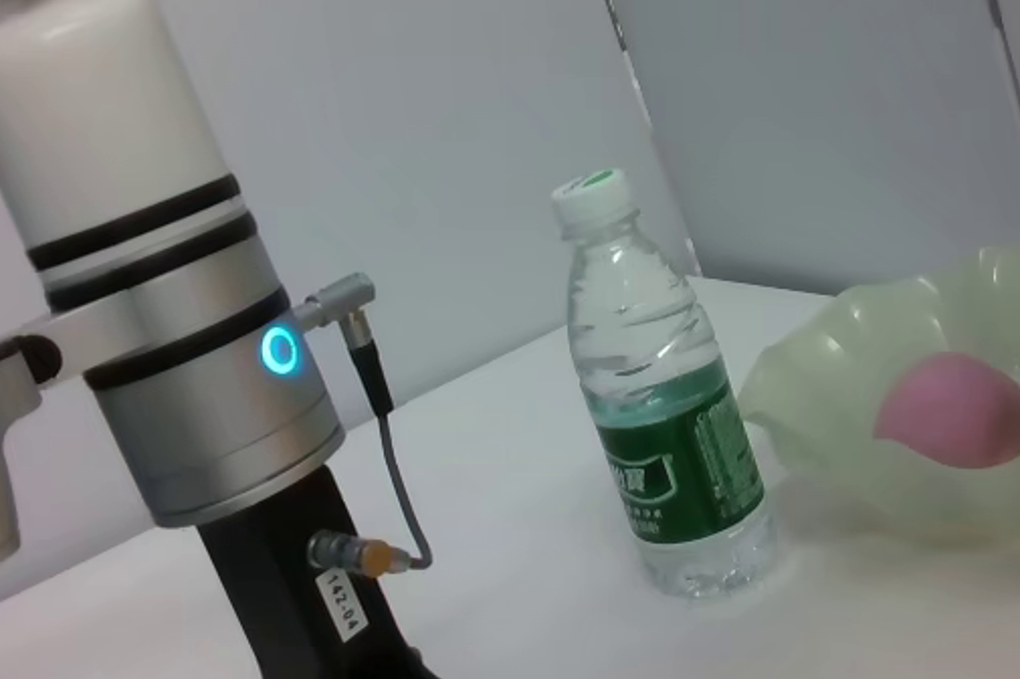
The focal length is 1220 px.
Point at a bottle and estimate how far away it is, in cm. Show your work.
Position in the image: (643, 348)
Endpoints: (589, 177), (723, 593)
Apparent span = √((723 - 589)² + (593 - 177)²) = 437 px
Physical span ≈ 17.9 cm
Distance = focal length · physical span / apparent span = 1220 · 17.9 / 437 = 50.0 cm
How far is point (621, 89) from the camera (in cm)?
96.5
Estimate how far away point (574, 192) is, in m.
0.479
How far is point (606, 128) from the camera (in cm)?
96.3
